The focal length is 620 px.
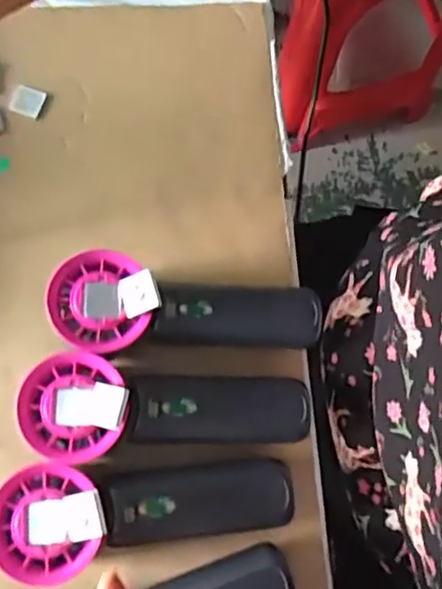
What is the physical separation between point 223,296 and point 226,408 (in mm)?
65

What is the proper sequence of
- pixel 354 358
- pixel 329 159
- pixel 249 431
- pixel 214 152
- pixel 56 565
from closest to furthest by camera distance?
1. pixel 56 565
2. pixel 249 431
3. pixel 354 358
4. pixel 214 152
5. pixel 329 159

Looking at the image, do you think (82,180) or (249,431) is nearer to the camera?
(249,431)

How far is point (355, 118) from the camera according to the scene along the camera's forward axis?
1185mm

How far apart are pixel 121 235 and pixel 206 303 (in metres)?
0.080

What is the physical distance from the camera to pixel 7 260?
1.271 feet

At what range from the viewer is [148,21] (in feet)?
1.438

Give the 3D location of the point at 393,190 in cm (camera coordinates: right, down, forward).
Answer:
(34.3, -20.6, 123.8)

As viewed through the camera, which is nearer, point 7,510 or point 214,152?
point 7,510

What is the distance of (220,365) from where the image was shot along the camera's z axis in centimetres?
38.6

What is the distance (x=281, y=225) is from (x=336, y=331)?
0.254 feet

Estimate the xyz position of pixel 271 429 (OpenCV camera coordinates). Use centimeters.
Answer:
(2.8, 7.6, 34.8)

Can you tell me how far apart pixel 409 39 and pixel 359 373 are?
1.171m

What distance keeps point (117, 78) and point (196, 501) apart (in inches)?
11.26

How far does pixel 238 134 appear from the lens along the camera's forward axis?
0.431 meters

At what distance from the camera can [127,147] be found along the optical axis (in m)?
0.421

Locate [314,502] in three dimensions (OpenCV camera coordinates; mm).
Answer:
(55, 122, 367)

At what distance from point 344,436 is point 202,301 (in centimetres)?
12.2

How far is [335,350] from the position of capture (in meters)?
0.393

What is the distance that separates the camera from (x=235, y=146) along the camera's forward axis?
0.428 metres

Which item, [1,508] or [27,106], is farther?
[27,106]

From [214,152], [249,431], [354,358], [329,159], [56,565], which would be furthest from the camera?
[329,159]

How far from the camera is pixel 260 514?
0.339m
